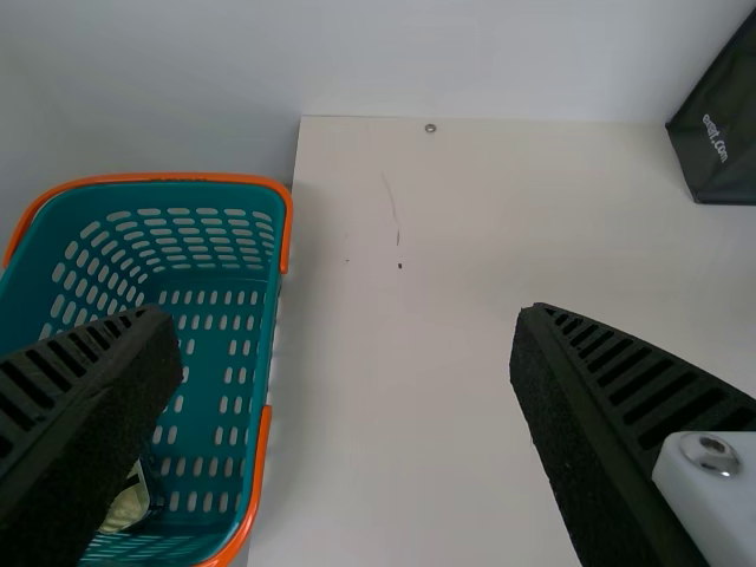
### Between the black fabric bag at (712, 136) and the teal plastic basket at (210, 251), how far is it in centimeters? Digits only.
61.7

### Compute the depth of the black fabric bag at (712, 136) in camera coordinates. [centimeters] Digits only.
51.4

